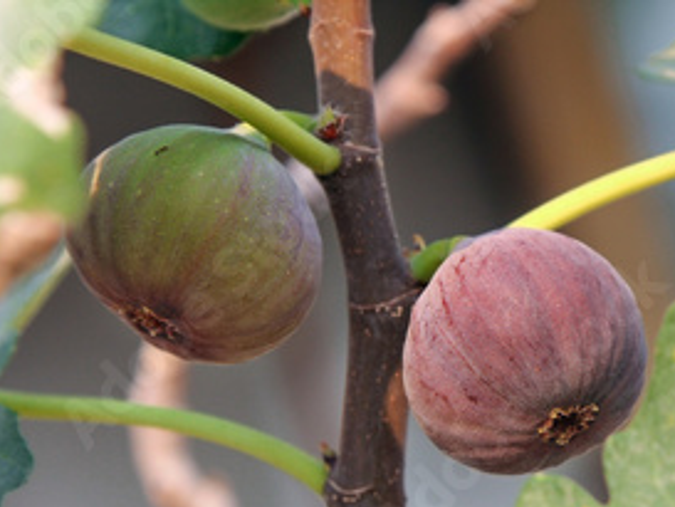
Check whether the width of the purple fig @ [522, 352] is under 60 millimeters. yes
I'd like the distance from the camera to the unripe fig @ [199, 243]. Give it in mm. 344
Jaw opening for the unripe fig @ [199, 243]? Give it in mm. 47
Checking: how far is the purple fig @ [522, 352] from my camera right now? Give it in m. 0.331
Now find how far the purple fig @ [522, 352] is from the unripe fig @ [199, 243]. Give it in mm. 62
